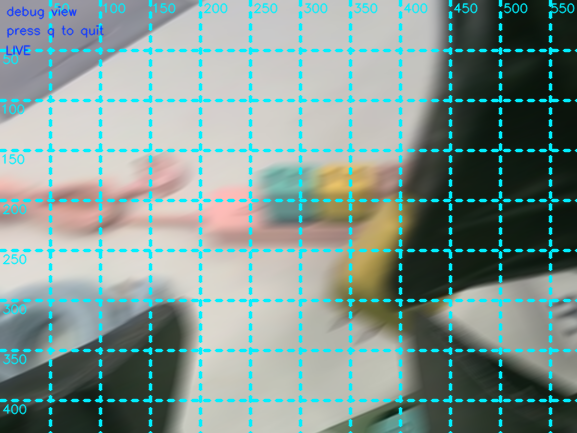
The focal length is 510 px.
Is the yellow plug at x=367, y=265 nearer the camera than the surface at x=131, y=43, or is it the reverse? the yellow plug at x=367, y=265
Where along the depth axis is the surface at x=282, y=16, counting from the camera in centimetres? The depth is 62.6 cm.
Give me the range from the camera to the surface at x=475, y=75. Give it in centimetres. It's about 13.3 cm away.
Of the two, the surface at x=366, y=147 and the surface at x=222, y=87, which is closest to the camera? The surface at x=366, y=147, I think.
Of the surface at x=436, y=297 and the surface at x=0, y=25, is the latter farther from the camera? Yes.
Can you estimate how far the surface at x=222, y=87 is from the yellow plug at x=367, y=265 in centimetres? 42.0 cm
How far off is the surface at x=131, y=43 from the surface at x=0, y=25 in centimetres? About 13.9 cm, straight-line.
